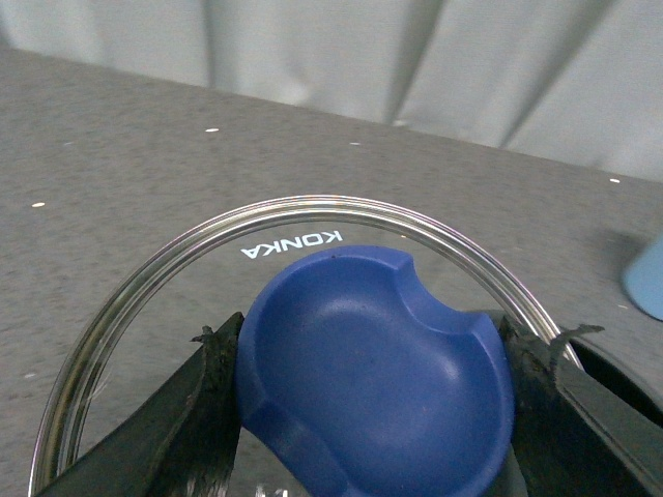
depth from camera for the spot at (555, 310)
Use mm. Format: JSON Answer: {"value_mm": 327}
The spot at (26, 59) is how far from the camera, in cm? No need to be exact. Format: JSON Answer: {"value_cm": 41}
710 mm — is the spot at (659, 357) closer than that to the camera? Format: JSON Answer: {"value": true}
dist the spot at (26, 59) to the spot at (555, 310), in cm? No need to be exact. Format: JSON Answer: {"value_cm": 54}
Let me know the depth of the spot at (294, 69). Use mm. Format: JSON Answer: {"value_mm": 404}
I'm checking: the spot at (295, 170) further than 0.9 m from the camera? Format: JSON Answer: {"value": false}
